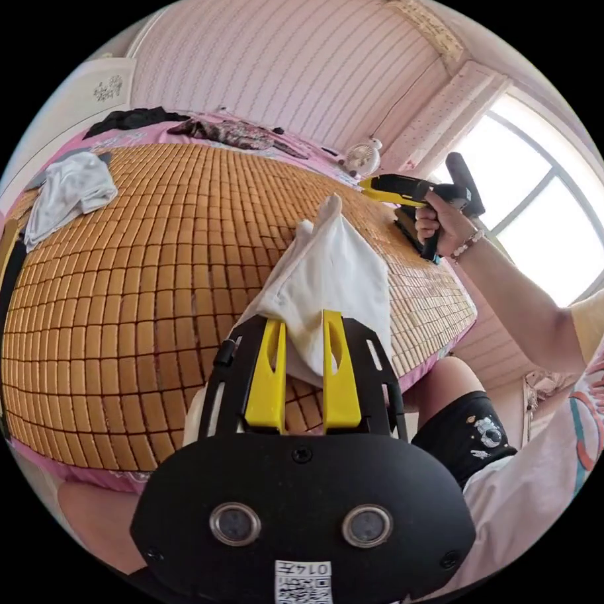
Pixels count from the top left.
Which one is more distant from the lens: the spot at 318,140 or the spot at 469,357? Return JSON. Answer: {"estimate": "spot at 318,140"}
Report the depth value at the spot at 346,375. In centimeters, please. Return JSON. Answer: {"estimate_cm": 7.6}
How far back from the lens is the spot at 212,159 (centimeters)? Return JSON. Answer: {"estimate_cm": 43.8}
